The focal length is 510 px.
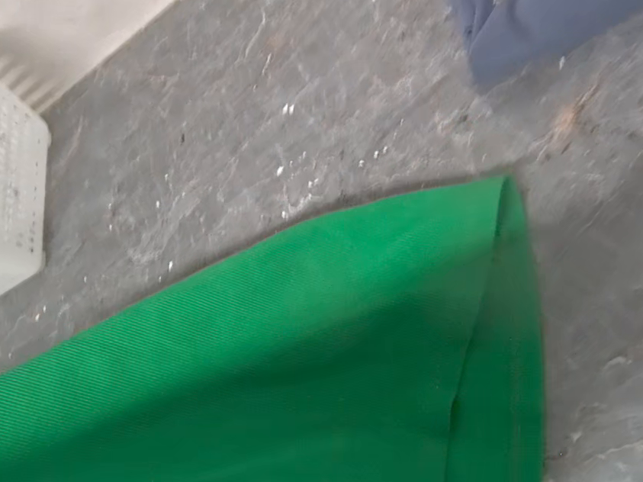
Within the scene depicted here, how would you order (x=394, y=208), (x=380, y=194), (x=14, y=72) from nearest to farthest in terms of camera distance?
(x=394, y=208) → (x=380, y=194) → (x=14, y=72)

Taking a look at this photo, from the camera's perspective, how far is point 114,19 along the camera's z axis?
668 millimetres

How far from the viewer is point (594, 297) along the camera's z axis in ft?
0.870

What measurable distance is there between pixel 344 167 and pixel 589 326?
0.692 ft

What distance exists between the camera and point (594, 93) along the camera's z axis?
0.300 metres

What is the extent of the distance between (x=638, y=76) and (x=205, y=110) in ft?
1.229

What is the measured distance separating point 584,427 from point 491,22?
0.236 meters

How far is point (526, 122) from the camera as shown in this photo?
322 mm

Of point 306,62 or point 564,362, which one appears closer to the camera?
point 564,362

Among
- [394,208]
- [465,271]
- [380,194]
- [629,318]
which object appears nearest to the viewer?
[629,318]

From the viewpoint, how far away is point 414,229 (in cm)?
32.8

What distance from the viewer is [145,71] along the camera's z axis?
1.992 feet

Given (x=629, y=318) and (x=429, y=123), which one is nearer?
(x=629, y=318)

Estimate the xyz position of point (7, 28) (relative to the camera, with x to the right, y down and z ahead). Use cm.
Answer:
(-34.8, -21.9, 67.1)

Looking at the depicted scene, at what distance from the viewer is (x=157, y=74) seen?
591 millimetres

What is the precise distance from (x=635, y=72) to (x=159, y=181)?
0.417 meters

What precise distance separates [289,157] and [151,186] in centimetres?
17.2

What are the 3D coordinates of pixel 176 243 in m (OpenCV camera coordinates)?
(-0.127, 0.006, 0.493)

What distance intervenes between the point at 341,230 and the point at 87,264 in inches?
13.05

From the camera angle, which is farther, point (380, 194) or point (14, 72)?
point (14, 72)

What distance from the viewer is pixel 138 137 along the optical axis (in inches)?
22.80

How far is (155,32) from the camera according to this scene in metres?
0.617

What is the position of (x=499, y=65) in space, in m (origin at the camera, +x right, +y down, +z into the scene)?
(0.116, -0.103, 0.331)
